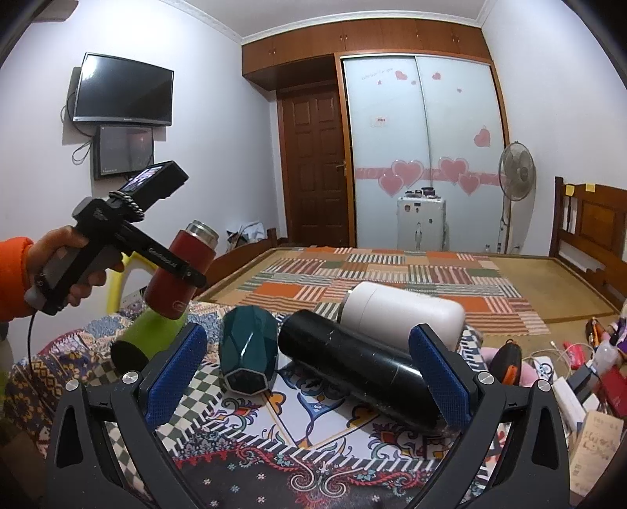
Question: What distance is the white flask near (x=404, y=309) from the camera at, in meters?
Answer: 0.23m.

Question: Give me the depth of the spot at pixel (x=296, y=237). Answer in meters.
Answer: 3.09m.

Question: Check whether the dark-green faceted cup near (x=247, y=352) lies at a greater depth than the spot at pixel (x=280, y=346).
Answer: No.

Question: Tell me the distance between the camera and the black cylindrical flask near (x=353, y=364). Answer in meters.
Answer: 0.19m.

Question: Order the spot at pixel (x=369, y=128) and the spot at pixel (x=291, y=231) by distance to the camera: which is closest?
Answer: The spot at pixel (x=369, y=128).

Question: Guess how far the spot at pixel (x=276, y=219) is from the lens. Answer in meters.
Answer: 3.01m.

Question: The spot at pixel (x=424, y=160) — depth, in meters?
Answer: 1.80m.

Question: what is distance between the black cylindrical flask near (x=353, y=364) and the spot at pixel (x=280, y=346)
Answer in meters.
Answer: 0.09m.

